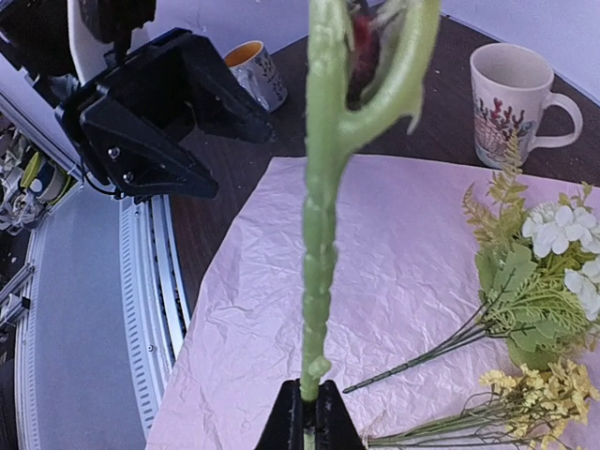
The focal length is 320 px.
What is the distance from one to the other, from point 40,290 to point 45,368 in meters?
0.22

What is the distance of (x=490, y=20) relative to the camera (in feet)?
1.57

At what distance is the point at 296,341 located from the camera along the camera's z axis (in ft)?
1.08

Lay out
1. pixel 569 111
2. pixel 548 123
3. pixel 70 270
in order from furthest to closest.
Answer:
pixel 70 270
pixel 548 123
pixel 569 111

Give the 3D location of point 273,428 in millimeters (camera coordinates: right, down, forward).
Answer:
(-7, 49, 64)

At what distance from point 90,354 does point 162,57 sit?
1.641ft

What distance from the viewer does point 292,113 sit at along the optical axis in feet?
1.77

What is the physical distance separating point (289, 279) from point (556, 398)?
0.31m

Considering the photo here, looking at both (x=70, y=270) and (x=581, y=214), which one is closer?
(x=581, y=214)

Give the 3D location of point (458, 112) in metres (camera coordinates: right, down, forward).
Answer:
(0.232, -0.166, 0.420)

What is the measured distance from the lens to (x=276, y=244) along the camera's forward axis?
1.306 feet

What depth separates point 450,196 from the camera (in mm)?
355

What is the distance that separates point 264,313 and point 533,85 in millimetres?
407

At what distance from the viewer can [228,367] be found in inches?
13.35

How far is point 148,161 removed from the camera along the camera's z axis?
0.548 feet

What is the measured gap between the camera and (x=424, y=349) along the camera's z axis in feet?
0.93

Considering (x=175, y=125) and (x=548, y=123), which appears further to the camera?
(x=548, y=123)
